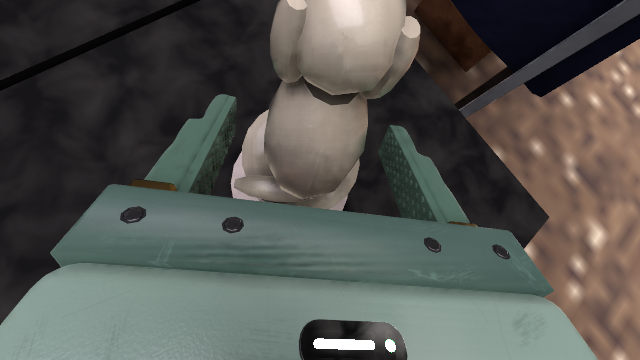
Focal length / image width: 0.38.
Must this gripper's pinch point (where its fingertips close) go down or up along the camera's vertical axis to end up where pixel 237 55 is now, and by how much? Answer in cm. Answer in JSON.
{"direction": "up", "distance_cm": 11.4}

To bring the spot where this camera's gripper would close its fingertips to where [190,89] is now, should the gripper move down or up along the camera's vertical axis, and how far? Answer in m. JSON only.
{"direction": "up", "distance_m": 0.068}

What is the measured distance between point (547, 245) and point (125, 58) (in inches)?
64.82

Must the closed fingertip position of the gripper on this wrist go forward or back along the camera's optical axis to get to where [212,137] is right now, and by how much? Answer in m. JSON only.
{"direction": "back", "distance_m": 0.045}

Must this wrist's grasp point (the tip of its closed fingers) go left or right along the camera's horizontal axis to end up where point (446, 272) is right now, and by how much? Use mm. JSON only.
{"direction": "right", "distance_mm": 34}

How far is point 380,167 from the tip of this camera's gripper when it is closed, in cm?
17.6

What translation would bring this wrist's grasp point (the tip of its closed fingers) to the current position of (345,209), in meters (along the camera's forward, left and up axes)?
(0.139, -0.032, -0.064)

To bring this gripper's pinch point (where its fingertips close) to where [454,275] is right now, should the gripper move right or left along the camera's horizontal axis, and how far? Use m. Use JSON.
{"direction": "right", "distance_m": 0.036}

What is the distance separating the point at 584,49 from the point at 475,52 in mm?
894

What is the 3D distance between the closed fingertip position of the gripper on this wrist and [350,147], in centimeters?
4.9

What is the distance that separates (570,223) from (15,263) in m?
1.83

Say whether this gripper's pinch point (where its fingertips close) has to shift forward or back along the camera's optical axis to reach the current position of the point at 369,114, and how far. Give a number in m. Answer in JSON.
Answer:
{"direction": "forward", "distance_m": 0.170}

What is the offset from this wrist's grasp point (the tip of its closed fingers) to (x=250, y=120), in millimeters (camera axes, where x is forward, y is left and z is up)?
(139, 74, 36)

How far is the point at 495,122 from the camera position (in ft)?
4.30

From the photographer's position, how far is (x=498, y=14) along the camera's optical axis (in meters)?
0.53

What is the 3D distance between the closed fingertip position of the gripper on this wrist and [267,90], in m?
0.18

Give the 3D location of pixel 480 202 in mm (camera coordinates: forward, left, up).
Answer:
(324, -201, -28)

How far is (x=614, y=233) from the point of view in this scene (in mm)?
1309

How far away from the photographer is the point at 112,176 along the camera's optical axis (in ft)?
0.82

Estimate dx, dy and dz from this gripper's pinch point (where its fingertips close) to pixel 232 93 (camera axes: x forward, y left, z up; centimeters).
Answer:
(14.2, 9.5, 6.7)
